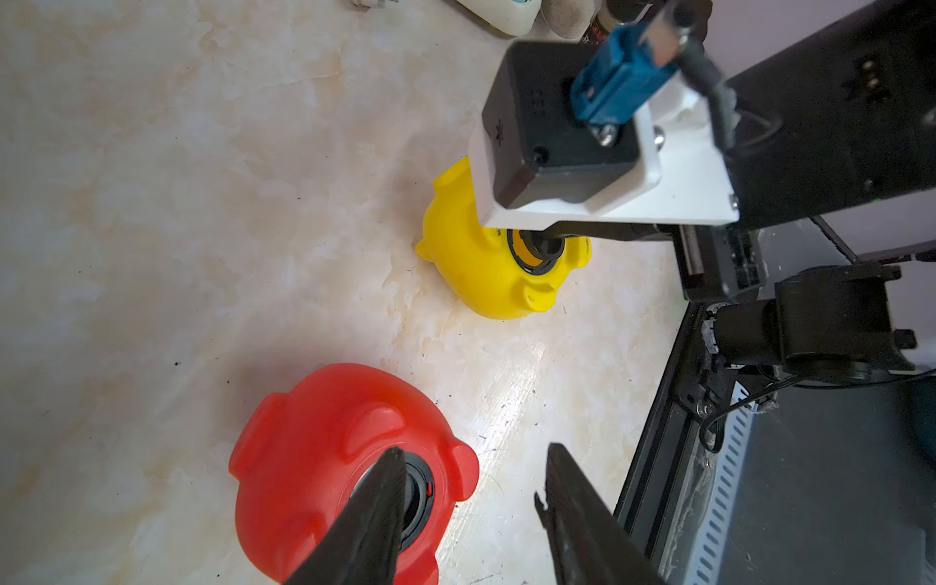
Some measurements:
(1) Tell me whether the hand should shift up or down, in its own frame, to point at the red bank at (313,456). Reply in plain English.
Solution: It's down.
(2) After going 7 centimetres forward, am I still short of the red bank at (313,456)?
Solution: no
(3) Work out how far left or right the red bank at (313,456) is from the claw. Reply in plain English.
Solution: Probably 7.1 centimetres to the left.
